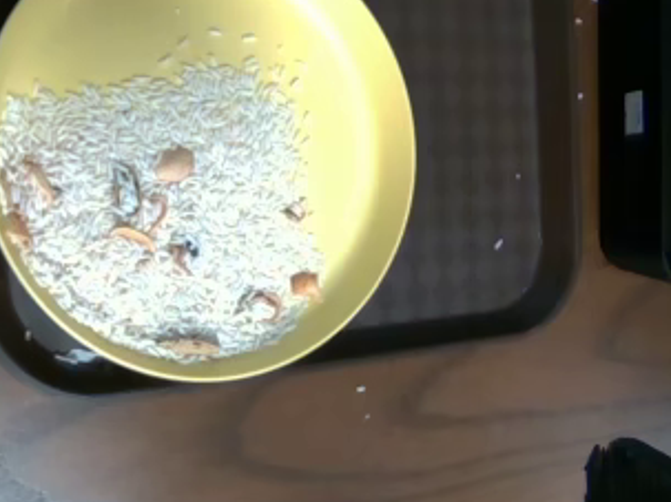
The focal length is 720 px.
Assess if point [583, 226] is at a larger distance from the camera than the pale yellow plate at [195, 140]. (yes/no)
yes
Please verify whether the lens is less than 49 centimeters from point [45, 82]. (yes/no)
yes
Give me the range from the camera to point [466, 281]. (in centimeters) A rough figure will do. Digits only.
37
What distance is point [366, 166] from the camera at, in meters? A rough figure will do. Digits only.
0.33
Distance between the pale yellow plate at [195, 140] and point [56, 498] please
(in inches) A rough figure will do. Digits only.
6
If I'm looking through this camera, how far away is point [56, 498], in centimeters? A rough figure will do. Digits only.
28
